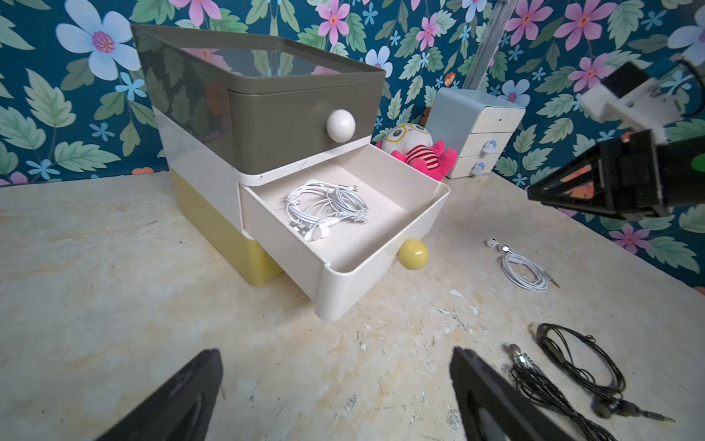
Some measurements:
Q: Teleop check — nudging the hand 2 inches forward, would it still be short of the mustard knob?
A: Yep.
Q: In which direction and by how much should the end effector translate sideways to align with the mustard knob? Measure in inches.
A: right 2.6
